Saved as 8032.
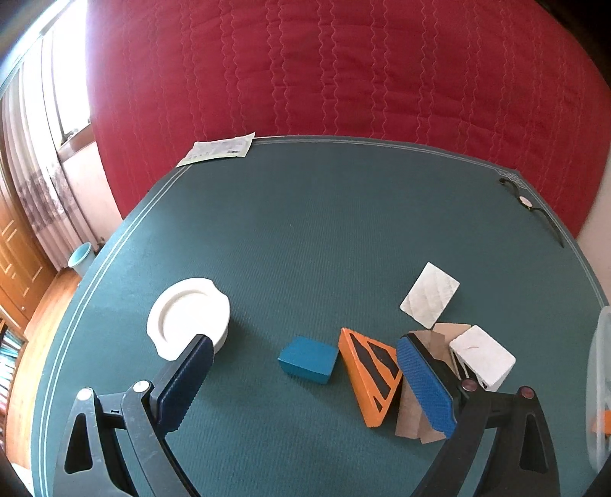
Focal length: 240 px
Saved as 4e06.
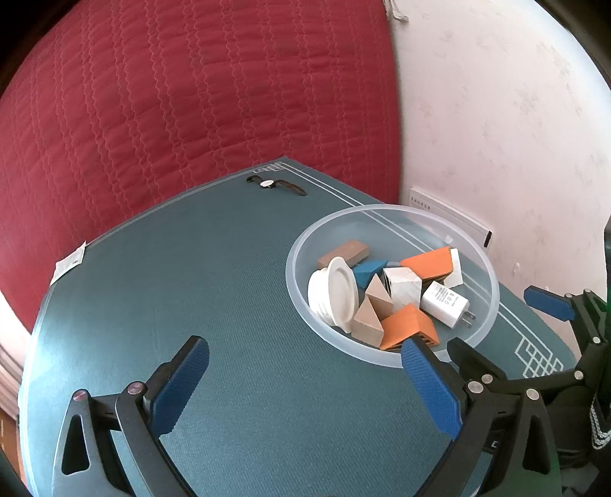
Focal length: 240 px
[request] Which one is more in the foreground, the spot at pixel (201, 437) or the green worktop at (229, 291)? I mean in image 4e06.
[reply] The spot at pixel (201, 437)
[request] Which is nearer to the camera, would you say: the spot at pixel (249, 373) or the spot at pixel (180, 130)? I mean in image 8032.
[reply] The spot at pixel (249, 373)
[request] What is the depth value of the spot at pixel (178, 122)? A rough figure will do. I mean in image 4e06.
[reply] 439 millimetres
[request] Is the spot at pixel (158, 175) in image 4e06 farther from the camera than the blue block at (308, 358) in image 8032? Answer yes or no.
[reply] Yes
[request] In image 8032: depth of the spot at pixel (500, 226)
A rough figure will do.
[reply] 227 millimetres
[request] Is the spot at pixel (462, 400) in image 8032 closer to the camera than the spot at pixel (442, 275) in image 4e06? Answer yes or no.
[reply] Yes
